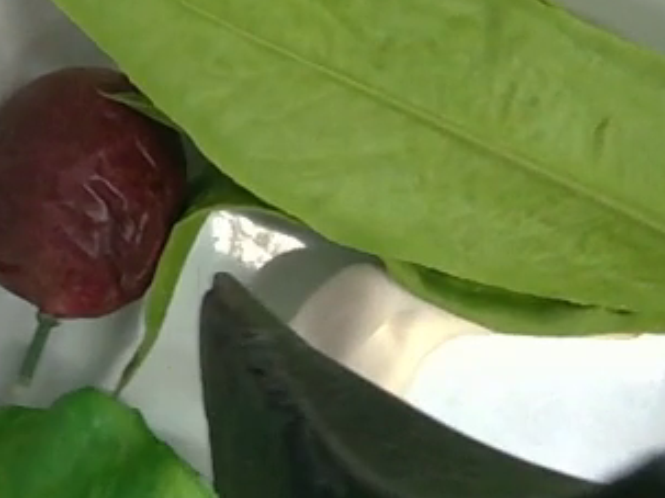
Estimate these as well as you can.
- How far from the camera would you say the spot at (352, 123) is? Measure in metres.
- 0.211 metres or so.
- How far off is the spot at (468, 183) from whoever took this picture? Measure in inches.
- Maybe 8.7 inches.
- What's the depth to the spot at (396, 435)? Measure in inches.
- About 3.5 inches.
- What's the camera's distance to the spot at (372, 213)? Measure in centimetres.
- I'd estimate 21.9 centimetres.
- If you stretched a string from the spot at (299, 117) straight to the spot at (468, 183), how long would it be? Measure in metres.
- Just about 0.041 metres.
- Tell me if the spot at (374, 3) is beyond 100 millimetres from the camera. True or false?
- true
